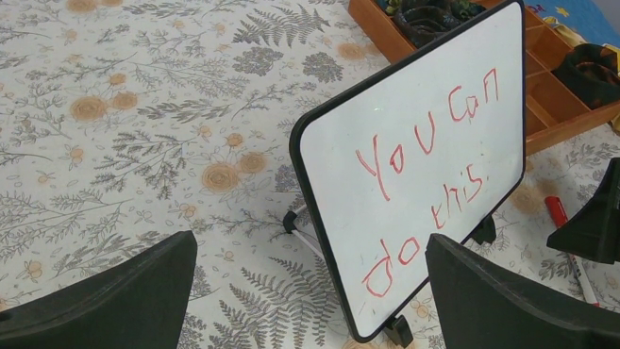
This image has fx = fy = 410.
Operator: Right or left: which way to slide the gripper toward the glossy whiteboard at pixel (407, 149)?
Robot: right
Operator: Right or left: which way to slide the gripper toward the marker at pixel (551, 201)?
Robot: right
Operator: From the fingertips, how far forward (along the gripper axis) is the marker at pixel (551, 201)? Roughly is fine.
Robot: about 22 cm
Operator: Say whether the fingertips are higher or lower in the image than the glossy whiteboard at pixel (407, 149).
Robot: lower
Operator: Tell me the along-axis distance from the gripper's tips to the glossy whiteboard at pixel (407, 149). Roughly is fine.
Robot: about 15 cm
